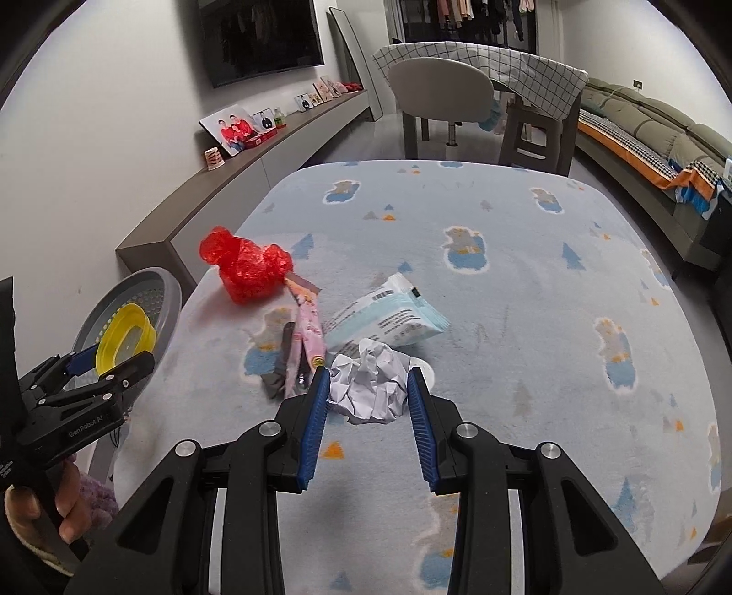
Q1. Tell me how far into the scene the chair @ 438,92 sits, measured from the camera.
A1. approximately 66.2 centimetres

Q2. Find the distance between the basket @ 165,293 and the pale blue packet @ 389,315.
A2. approximately 29.5 centimetres

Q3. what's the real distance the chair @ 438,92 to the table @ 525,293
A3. approximately 78.4 centimetres

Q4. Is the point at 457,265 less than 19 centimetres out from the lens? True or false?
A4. false

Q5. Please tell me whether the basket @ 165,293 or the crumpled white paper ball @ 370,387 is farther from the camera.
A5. the basket

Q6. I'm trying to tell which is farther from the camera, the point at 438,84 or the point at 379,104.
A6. the point at 379,104

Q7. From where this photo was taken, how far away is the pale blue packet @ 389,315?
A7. approximately 21.6 centimetres

